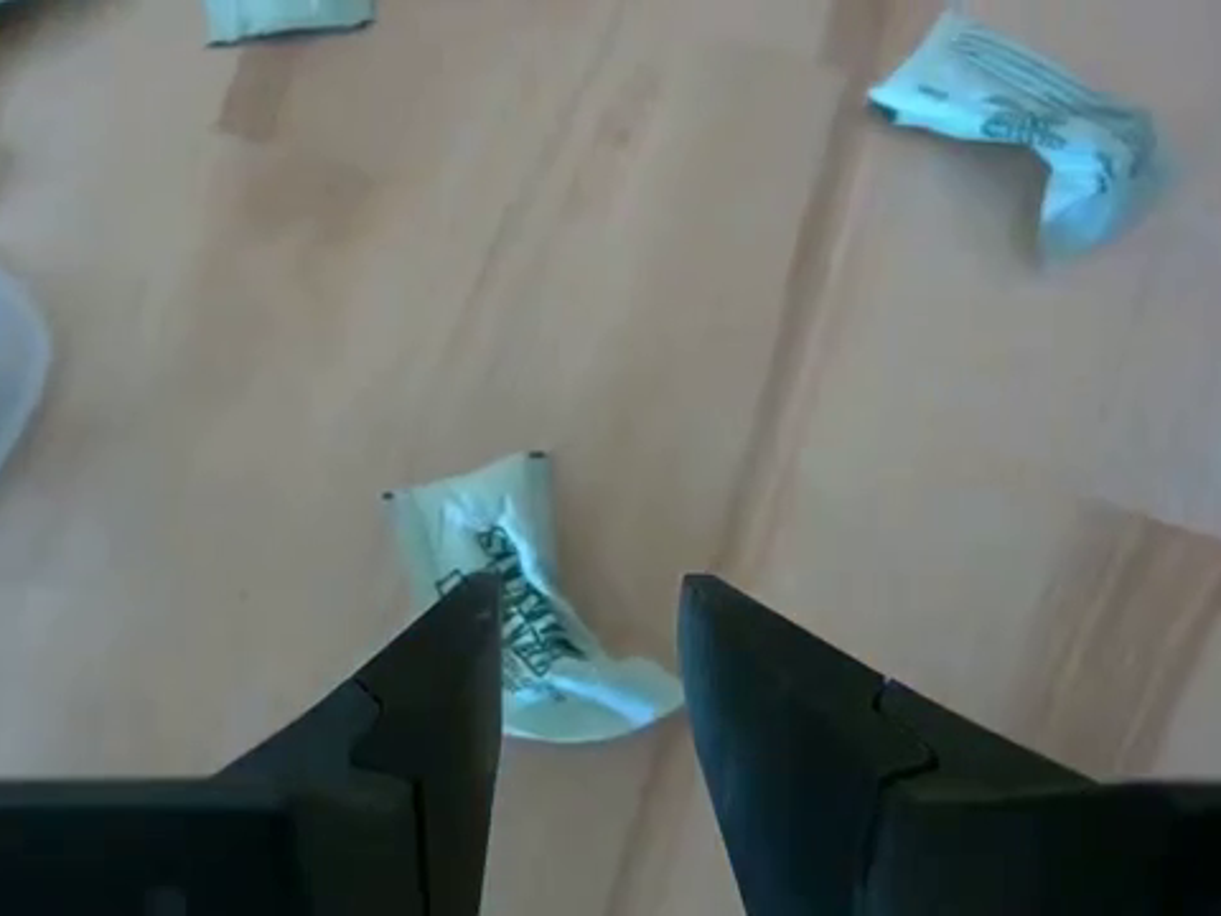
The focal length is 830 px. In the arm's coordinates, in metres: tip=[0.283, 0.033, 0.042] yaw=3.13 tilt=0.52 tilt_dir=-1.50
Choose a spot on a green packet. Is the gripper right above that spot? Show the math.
Green packet: at (581, 695)
Spot straight below the gripper: (585, 608)
Gap right in the image: about -0.001 m
Gap up in the image: about -0.015 m
Image right, in the arm's axes = (cos(yaw), sin(yaw)) = (cos(3.13), sin(3.13)) = (-1.000, 0.012)
Image up, in the arm's axes = (-sin(yaw), cos(yaw)) = (-0.012, -1.000)
Move = gap right * image right + gap up * image up = -0.001 * (-1.000, 0.012) + (-0.015) * (-0.012, -1.000) = (0.001, 0.015) m
Target = tip + move = (0.283, 0.033) + (0.001, 0.015) = (0.284, 0.048) m
Length of the move = sqrt(0.001^2 + 0.015^2) = 0.015 m
Lined up (within 0.02 m)? 0.015 < 0.02, so yes
